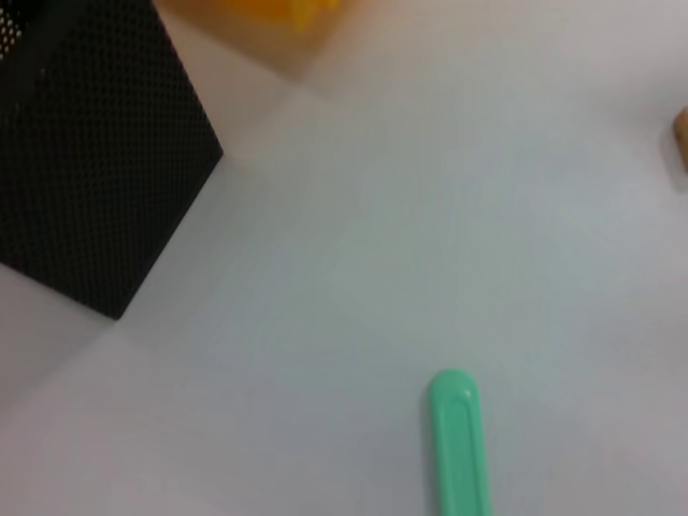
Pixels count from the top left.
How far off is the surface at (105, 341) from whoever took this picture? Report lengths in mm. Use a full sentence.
Measured from the camera, the surface at (105, 341) is 223 millimeters away.

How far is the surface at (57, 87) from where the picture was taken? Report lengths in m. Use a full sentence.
In camera coordinates, the surface at (57, 87) has a depth of 0.141 meters.

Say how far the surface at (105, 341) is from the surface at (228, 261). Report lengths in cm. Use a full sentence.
The distance separating the surface at (105, 341) and the surface at (228, 261) is roughly 4.9 centimeters.

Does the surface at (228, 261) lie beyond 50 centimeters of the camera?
No.

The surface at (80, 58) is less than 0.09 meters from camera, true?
No.

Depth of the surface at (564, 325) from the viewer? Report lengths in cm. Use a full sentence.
In camera coordinates, the surface at (564, 325) has a depth of 21.9 centimeters.

